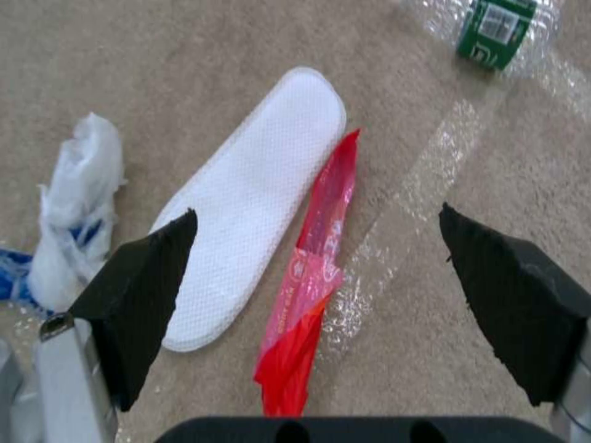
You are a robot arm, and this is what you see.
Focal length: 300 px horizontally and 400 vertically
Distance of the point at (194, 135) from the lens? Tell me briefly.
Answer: Its depth is about 34.2 centimeters.
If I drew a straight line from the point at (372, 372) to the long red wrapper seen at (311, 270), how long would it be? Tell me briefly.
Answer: approx 9.5 centimeters
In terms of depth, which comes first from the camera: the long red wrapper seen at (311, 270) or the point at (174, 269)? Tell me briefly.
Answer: The point at (174, 269) is nearer.
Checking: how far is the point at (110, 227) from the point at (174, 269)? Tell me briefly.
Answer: approx 24.8 centimeters
